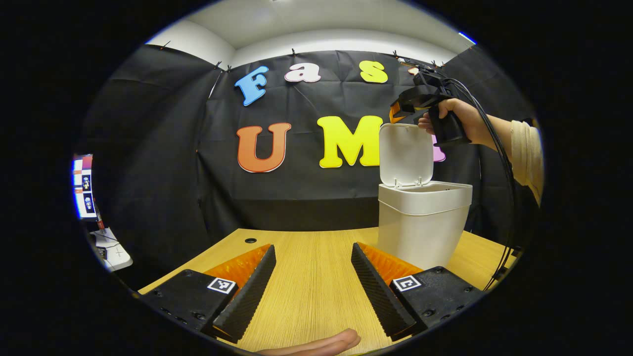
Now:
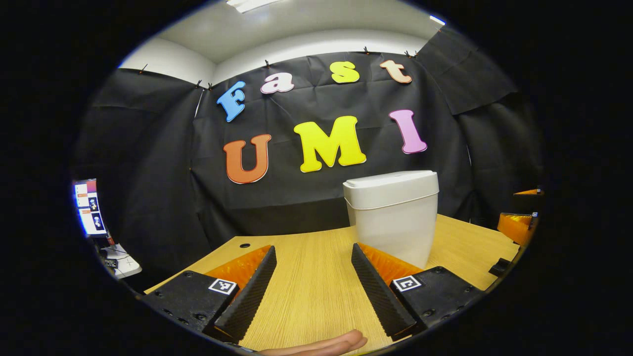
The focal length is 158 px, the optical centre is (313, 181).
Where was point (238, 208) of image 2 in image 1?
[245, 199]
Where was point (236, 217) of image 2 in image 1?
[242, 208]
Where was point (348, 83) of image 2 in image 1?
[376, 83]
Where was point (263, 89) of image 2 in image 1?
[287, 76]
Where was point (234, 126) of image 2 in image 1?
[251, 111]
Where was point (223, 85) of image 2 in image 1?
[243, 68]
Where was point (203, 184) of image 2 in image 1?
[209, 169]
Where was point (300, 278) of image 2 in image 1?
[319, 282]
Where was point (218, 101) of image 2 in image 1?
[237, 83]
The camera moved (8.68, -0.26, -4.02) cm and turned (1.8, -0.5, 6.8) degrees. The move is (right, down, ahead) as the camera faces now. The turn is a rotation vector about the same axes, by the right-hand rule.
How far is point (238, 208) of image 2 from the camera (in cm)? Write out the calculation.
Same point in image 1: (245, 199)
Lens distortion: too large to triangulate
Depth by eye ≈ 74.7 cm
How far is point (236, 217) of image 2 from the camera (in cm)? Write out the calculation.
Same point in image 1: (242, 208)
Lens distortion: too large to triangulate
Depth by eye ≈ 74.7 cm
